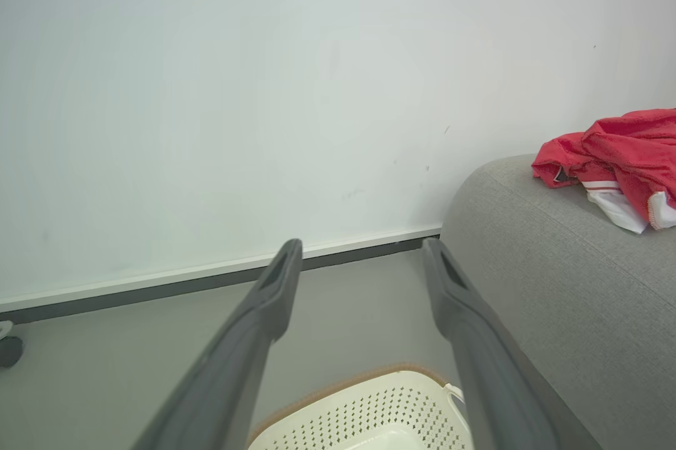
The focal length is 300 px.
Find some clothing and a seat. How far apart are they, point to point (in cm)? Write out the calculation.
Clothing: at (635, 163), depth ≈ 37.7 cm
Seat: at (586, 299), depth ≈ 39.9 cm
Difference across the image ≈ 18.8 cm
Depth difference = 39.9 − 37.7 = 2.2 cm
Distance = √(difference across the image² + depth difference²) = √(18.8² + 2.2²) = 18.9 cm
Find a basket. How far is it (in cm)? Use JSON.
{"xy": [365, 412], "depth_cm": 43.3}
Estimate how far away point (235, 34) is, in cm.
43.3
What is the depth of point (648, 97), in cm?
85.3
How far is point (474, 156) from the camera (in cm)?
74.0
